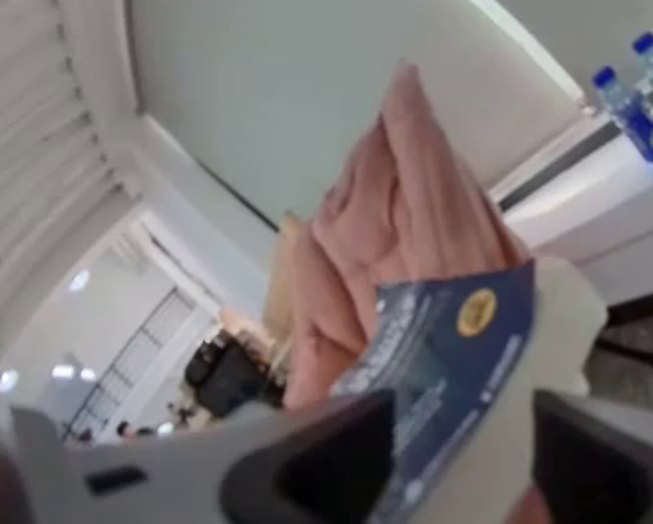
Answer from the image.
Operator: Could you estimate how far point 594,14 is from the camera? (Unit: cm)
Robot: 29 centimetres
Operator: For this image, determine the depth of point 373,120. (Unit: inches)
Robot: 35 inches
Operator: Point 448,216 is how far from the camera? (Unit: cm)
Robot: 28 centimetres
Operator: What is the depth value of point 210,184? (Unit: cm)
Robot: 203 centimetres
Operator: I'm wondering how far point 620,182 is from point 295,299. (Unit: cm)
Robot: 81 centimetres
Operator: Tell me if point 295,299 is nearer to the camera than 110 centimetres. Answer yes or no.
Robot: yes
